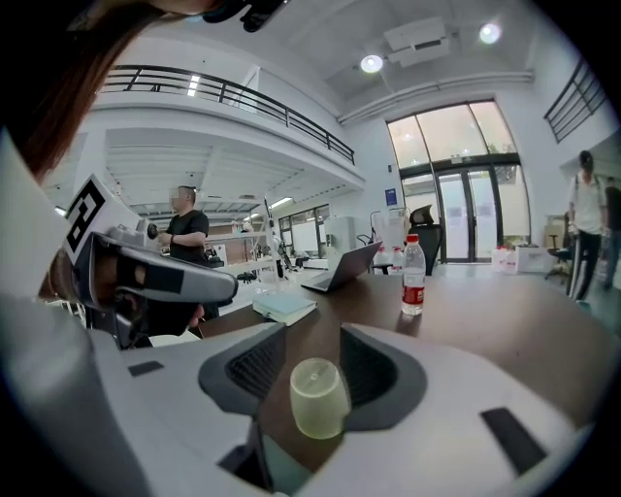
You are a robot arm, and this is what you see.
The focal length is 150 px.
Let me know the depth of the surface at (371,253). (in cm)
64.3 cm
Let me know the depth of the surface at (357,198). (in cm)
413.7 cm
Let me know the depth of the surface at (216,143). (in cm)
140.8 cm
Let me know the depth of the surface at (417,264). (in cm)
33.0 cm
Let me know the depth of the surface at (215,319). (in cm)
44.5 cm
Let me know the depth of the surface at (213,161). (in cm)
183.4 cm
